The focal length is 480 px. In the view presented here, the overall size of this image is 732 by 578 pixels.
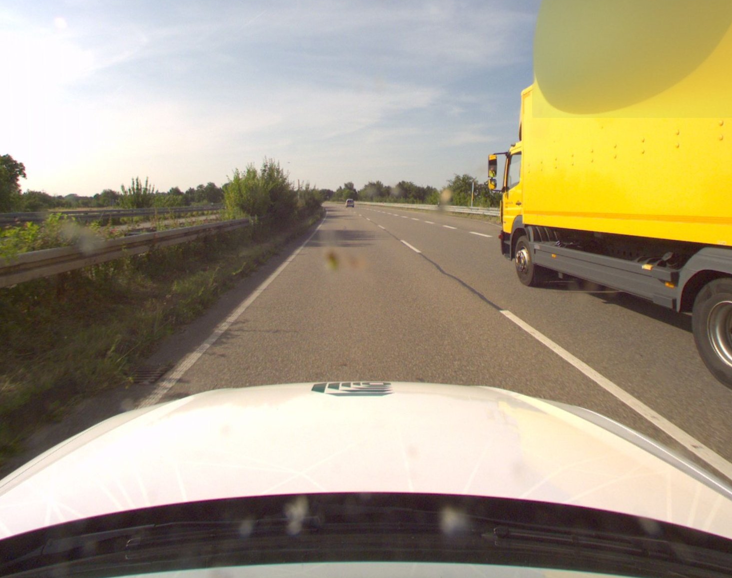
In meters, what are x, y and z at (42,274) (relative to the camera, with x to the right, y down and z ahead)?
(-3.55, -0.16, 5.22)

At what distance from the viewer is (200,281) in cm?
792

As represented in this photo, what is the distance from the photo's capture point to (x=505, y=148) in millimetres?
8653

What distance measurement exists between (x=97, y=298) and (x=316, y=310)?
2.96 m

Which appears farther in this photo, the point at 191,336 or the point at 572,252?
the point at 572,252

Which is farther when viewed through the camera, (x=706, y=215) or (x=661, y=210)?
(x=661, y=210)

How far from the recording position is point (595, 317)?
6.34 metres

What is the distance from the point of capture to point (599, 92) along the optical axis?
5.48 metres

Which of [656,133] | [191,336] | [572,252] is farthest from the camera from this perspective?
[572,252]

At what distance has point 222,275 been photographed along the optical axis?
29.2 ft

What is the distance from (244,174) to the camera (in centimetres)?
1763

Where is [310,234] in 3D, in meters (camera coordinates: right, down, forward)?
(-2.64, -2.60, 22.75)

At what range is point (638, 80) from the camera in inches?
187

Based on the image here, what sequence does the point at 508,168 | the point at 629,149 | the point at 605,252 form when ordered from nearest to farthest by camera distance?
the point at 629,149
the point at 605,252
the point at 508,168

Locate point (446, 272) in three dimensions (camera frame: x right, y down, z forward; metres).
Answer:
(1.64, -0.37, 10.18)

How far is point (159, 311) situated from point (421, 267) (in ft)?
21.8

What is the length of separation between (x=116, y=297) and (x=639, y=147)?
6672mm

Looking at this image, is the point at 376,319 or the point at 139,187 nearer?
the point at 376,319

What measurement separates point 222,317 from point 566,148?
512 centimetres

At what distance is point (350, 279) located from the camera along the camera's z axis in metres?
9.48

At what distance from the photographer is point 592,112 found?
224 inches

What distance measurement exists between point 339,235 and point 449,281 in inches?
504

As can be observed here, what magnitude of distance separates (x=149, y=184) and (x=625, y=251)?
45.0 m
